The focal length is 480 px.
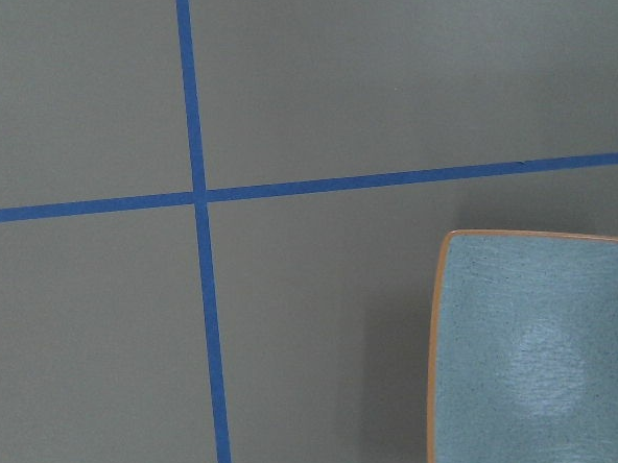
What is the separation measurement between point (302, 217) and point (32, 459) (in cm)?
27.3

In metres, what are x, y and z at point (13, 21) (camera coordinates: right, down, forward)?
(-0.236, -0.168, 0.381)

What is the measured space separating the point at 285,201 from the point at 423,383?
0.18 metres

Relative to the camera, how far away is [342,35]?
40.7cm

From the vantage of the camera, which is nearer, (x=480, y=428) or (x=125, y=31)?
(x=480, y=428)

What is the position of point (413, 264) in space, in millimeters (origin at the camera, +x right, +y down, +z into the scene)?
(86, 27, 397)

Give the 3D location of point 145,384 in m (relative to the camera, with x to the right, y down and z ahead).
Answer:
(-0.125, 0.117, 0.370)

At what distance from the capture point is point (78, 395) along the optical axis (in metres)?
0.36

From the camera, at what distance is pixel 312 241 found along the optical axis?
0.39 metres

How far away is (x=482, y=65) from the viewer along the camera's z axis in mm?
417

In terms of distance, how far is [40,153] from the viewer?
0.38m

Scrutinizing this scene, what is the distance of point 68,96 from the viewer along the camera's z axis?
38.0 cm

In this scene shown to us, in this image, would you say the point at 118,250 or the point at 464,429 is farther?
the point at 118,250

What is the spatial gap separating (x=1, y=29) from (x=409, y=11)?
0.33m

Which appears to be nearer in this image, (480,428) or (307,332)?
(480,428)

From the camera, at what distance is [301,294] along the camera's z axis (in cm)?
38.6

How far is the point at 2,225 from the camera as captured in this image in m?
0.37

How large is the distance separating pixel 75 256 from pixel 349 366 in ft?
0.76

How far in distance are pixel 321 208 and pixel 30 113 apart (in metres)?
0.24

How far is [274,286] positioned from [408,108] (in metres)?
0.18

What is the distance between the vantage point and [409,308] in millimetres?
394
